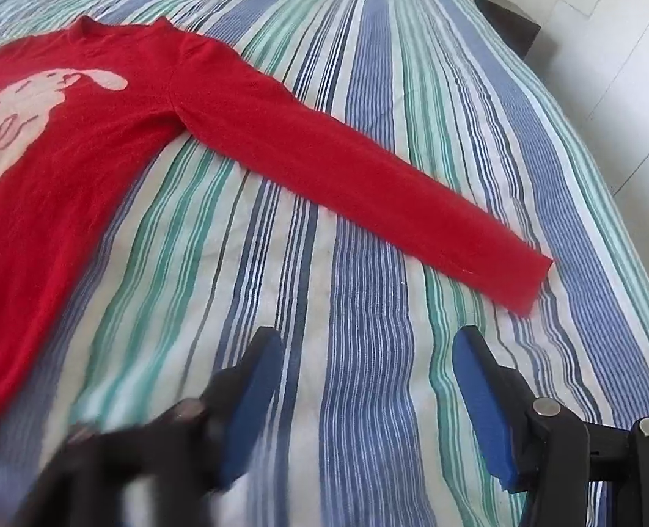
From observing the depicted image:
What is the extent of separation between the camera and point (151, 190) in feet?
0.872

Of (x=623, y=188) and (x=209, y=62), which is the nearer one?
(x=209, y=62)

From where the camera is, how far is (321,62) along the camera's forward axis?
41.8 cm

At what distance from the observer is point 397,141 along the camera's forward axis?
355 millimetres

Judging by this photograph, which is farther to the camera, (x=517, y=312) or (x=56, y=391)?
(x=517, y=312)

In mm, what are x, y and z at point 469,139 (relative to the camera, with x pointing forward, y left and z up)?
(379, -160, 137)

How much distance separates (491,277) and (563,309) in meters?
0.071

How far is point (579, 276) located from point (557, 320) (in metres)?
0.060

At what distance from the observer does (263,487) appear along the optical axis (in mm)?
154

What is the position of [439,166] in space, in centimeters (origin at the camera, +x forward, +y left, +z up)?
(35.0, -11.3, 9.6)

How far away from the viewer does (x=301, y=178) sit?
28.8 centimetres

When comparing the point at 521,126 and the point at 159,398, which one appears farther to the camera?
the point at 521,126

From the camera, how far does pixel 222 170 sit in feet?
0.946

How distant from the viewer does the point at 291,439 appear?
0.174 metres

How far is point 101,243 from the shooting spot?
0.228 m

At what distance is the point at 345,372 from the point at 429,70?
0.430 meters

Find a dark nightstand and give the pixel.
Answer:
[506, 20]

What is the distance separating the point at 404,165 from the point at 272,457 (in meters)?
0.253
